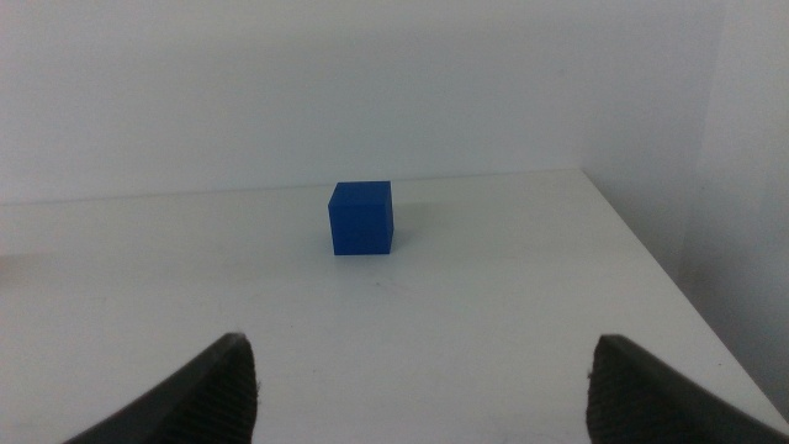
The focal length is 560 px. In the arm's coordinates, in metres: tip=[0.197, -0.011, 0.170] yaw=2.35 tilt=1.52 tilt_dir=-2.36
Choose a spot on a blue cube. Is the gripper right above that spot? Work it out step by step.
Blue cube: pixel (361, 216)
Spot straight below the gripper: below the picture
Offset right in the picture ≈ -0.042 m
Offset up in the picture ≈ 0.341 m
Picture right, in the arm's axes = (cos(yaw), sin(yaw)) = (cos(2.35), sin(2.35)) = (-0.703, 0.711)
Picture up, in the arm's axes = (-sin(yaw), cos(yaw)) = (-0.711, -0.703)
Move = offset right × picture right + offset up × picture up = -0.042 × (-0.703, 0.711) + 0.341 × (-0.711, -0.703) = (-0.213, -0.270) m
Target = tip + move = (0.197, -0.011) + (-0.213, -0.270) = (-0.016, -0.281) m
Length of the move = √((-0.213)² + (-0.270)²) = 0.344 m
Lined up (within 0.02 m)? 0.344 ≥ 0.02, so no
